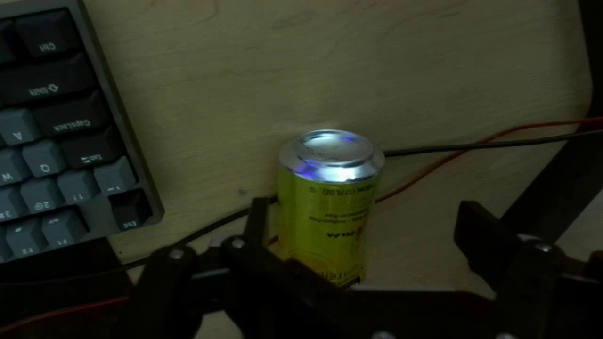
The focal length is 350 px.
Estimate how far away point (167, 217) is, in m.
0.251
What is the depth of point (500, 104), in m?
0.271
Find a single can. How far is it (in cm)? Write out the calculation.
Position in the image: (325, 214)
Edge pixels: (278, 196), (369, 213)
Apparent size = √((369 - 278)² + (213 - 196)²) = 93 px
Physical size ≈ 5.9 cm
Depth = focal length · physical size / apparent size = 350 · 5.9 / 93 = 22.2 cm
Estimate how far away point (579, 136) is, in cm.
29.3
